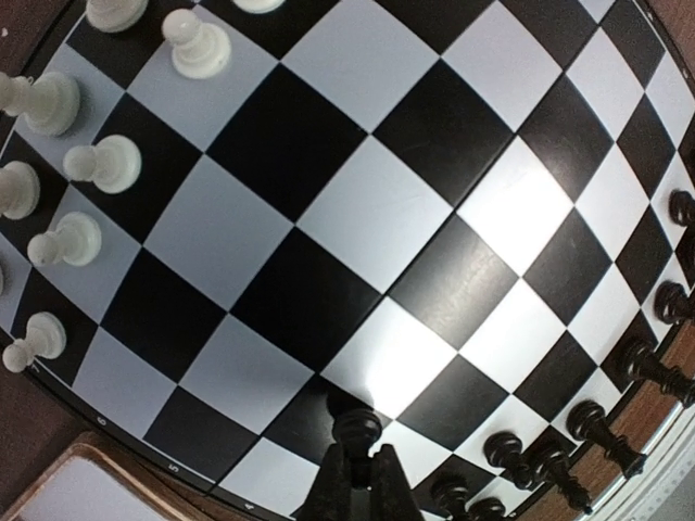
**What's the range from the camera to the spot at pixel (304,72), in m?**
0.086m

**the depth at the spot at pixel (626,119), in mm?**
103mm

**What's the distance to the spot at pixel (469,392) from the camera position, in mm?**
118mm

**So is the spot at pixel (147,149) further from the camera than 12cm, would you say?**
Nope

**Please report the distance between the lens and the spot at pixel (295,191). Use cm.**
9.4cm

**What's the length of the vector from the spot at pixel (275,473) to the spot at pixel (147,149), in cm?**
11.4cm

